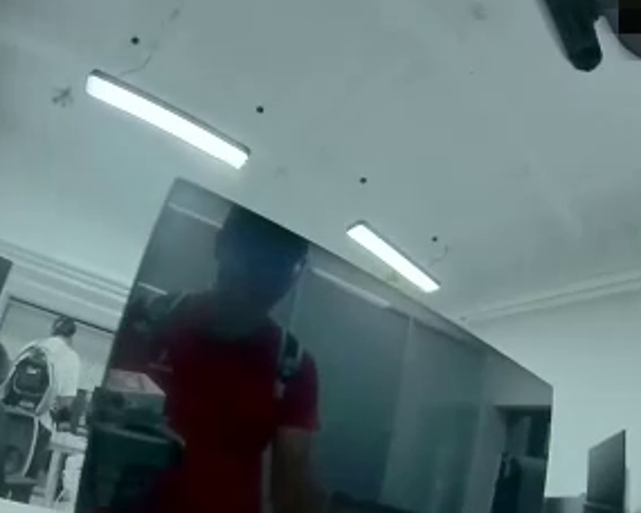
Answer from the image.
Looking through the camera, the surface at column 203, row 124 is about 7.7 ft away.
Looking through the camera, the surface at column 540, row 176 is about 9.0 ft away.
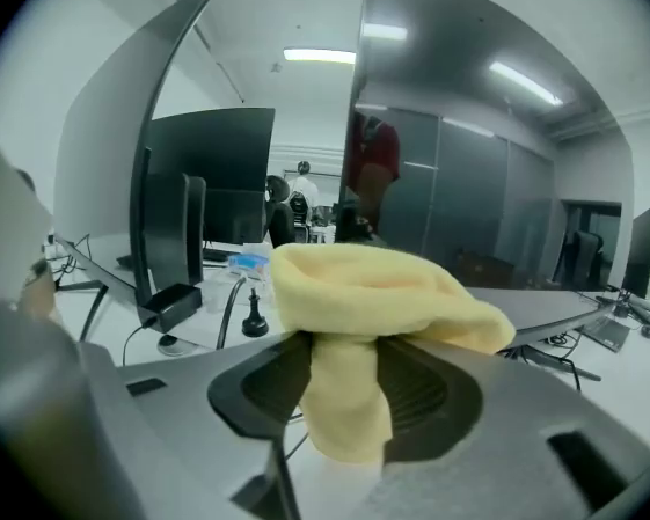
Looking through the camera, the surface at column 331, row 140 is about 9.1 ft away.
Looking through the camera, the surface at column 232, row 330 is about 0.9 ft away.
